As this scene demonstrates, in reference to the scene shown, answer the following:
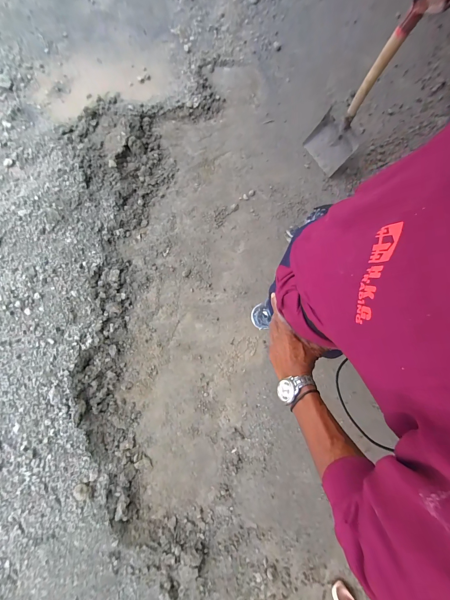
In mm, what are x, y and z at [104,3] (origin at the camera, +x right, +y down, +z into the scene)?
(-800, -1977, 1601)

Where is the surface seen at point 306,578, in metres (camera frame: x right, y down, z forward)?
(0.385, 1.273, 1.345)

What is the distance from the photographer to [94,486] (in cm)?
140.4

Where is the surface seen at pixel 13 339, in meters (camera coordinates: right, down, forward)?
(-1.042, 0.179, 1.401)

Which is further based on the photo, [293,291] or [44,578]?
[44,578]

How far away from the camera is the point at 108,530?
4.550 feet

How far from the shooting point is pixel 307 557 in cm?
134.6

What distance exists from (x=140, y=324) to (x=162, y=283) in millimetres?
250

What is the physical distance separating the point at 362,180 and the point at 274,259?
0.698 m

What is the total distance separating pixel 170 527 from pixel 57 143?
2106mm

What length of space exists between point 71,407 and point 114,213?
101.0 cm

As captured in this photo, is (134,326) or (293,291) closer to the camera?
(293,291)

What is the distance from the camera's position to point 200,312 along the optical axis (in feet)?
4.737

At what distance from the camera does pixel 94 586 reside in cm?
137.9

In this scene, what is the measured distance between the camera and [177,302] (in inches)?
58.03

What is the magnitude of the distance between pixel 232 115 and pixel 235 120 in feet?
0.189

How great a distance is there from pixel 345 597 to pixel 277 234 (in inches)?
66.97

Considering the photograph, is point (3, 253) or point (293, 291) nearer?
point (293, 291)

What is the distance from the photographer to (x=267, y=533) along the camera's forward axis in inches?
53.47

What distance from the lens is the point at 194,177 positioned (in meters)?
1.527

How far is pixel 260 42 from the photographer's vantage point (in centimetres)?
157.8
